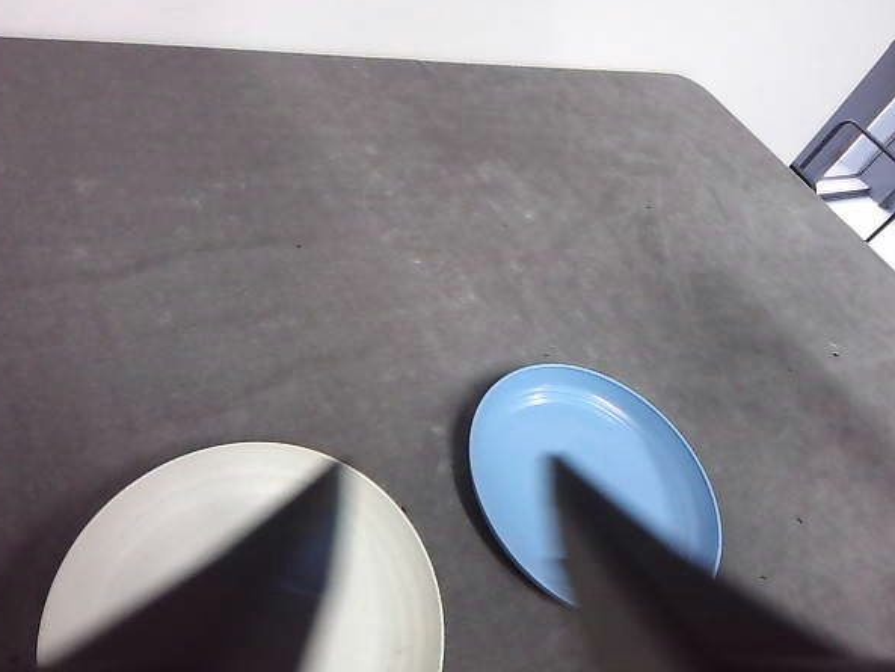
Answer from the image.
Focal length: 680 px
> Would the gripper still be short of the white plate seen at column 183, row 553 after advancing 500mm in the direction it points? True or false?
False.
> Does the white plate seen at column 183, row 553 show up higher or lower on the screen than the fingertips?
Lower.
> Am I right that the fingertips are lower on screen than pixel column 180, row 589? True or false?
False.
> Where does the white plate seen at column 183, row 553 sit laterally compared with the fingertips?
Left 150mm.
